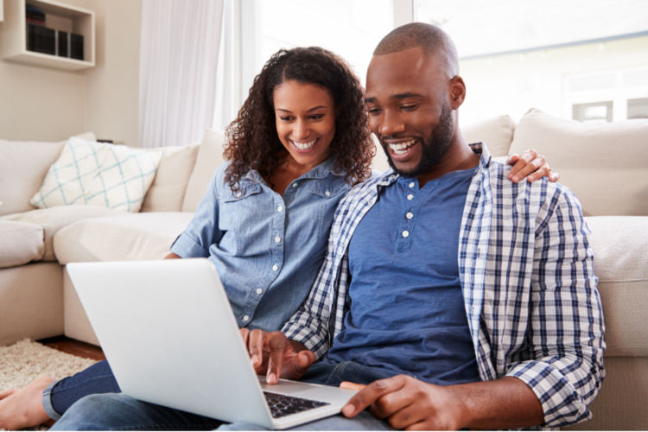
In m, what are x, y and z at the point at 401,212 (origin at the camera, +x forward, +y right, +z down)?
(1.04, 0.14, -0.01)

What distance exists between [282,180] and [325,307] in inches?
13.0

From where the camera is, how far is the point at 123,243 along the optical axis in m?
1.97

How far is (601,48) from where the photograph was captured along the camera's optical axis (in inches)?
98.3

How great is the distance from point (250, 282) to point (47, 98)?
3.46 meters

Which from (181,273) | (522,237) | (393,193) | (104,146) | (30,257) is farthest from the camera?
(104,146)

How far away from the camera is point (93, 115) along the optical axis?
4.13m

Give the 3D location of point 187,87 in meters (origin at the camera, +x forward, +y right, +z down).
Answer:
(3.35, -0.82, -0.77)

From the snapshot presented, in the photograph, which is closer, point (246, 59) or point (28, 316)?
point (28, 316)

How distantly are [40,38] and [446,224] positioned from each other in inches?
141

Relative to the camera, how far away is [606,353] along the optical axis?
1023mm

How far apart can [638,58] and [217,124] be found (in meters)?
2.25

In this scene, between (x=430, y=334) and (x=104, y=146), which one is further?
(x=104, y=146)

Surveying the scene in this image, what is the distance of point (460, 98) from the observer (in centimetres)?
108

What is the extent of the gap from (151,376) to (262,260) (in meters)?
0.45

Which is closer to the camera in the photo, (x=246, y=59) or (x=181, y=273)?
(x=181, y=273)

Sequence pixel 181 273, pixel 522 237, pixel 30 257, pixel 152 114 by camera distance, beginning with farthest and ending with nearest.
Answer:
pixel 152 114
pixel 30 257
pixel 522 237
pixel 181 273

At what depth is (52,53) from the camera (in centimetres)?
373

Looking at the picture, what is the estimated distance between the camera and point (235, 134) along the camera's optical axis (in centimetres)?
141

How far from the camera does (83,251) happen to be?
6.82ft

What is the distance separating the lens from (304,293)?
117 cm

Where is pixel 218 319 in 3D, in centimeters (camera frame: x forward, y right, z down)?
(61, -12, 11)

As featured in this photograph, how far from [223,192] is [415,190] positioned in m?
0.46
